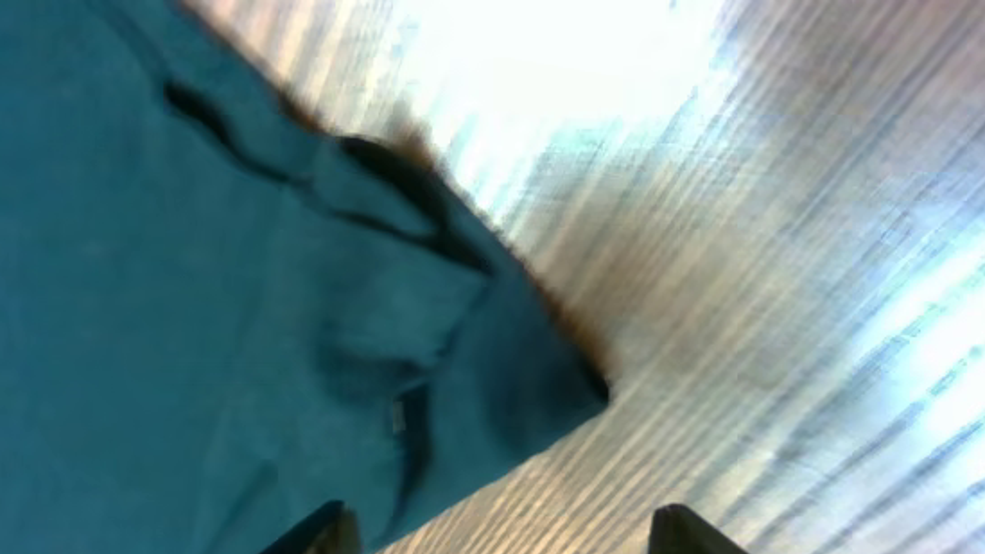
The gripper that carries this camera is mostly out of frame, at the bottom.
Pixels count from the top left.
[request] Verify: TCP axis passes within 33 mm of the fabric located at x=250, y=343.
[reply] no
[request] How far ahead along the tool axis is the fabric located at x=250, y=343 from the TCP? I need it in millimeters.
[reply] 72 mm
